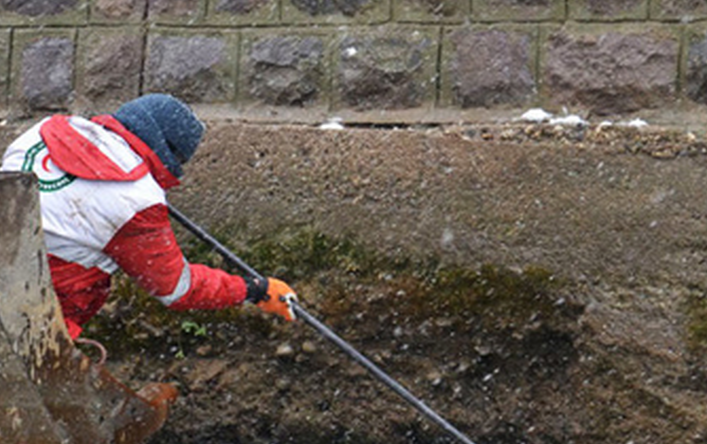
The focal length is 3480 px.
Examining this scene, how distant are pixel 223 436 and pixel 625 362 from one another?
152cm

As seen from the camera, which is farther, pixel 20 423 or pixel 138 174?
pixel 138 174

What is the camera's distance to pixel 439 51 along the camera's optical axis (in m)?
11.1

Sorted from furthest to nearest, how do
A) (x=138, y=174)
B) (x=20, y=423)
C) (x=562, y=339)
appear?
1. (x=562, y=339)
2. (x=138, y=174)
3. (x=20, y=423)

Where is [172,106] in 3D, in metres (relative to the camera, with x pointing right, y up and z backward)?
(-0.49, 0.32, -9.48)

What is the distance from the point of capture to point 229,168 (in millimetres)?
11276

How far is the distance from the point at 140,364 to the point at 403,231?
1094mm

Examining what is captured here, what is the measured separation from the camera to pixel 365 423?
11.2m

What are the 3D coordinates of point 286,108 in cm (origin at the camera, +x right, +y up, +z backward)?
(-22, 37, -1131)

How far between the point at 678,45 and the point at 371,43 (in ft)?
3.47

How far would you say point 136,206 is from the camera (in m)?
9.11

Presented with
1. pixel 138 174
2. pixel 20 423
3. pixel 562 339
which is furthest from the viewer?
pixel 562 339

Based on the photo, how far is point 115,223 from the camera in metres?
9.10

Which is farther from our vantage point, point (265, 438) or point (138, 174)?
point (265, 438)

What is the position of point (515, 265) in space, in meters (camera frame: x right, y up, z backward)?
(0.50, -0.13, -10.83)

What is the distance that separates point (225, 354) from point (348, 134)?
857mm

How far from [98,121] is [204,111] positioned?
6.57 ft

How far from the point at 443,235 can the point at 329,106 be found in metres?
0.63

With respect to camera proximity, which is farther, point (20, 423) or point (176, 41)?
point (176, 41)

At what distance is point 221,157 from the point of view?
11.3 meters

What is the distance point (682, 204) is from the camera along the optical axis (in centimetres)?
1058

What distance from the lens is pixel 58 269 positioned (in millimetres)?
9272

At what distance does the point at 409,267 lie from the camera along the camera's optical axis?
10984mm
